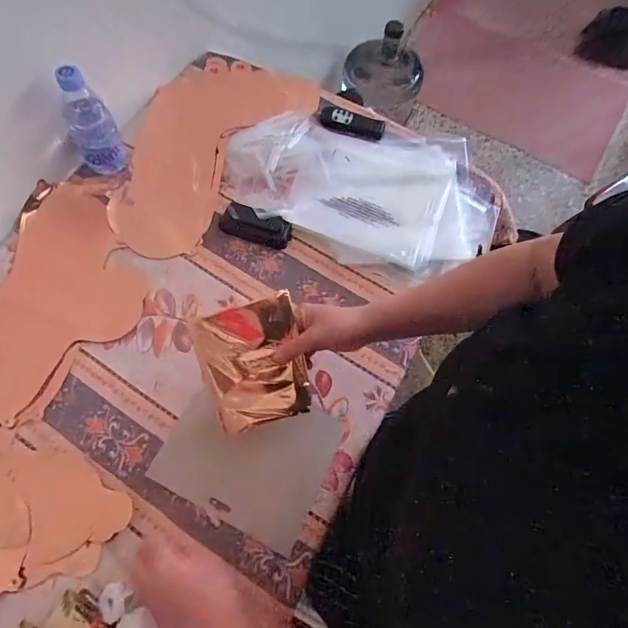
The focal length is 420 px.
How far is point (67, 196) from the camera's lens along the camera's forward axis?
0.620m

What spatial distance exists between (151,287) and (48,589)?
1.202 ft

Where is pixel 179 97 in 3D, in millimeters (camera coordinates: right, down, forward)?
(-214, -344, 656)

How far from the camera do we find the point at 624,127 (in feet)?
5.520

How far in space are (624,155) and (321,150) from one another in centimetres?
167.8

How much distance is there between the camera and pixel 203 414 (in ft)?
1.737

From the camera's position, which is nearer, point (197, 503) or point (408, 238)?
point (197, 503)

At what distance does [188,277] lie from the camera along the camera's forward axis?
1.958 ft

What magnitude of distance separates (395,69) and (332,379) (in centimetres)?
120.2

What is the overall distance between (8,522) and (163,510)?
17.0cm

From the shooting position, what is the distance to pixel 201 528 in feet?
1.582

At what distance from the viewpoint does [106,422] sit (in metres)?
0.515

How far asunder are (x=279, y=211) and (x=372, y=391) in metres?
0.296

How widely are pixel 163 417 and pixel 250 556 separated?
0.192 metres

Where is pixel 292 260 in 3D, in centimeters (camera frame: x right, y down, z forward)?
(-3.2, -8.0, 62.3)

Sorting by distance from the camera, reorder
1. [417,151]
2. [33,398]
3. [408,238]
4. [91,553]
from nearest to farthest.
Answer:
[91,553] < [33,398] < [408,238] < [417,151]

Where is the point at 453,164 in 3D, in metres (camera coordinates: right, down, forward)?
(0.225, -0.243, 0.692)

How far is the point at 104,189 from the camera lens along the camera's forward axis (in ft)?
2.069

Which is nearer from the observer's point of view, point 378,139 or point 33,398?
point 33,398

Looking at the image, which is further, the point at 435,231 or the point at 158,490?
the point at 435,231

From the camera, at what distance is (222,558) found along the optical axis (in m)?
0.476

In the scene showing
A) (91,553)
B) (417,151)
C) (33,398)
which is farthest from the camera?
(417,151)

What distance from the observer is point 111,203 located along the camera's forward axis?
61.5 cm
